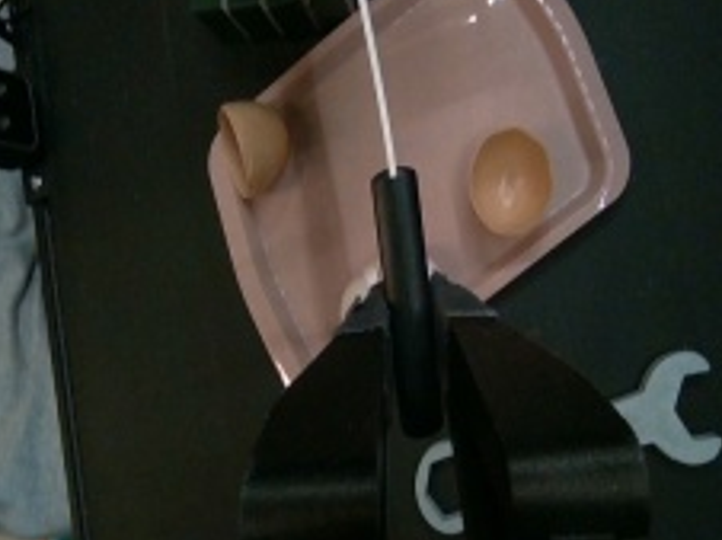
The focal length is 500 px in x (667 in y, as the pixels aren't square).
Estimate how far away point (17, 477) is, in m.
0.48
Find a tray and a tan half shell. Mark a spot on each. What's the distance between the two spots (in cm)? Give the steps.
Tray: pixel (557, 46), depth ≈ 28.1 cm
Tan half shell: pixel (250, 145), depth ≈ 27.5 cm
Difference across the image ≈ 17.6 cm
Depth difference = 28.1 − 27.5 = 0.6 cm
Distance = √(difference across the image² + depth difference²) = √(17.6² + 0.6²) = 17.6 cm
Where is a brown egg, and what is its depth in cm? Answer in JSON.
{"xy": [512, 177], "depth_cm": 25.8}
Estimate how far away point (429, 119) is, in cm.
29.4
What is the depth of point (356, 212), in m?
0.30
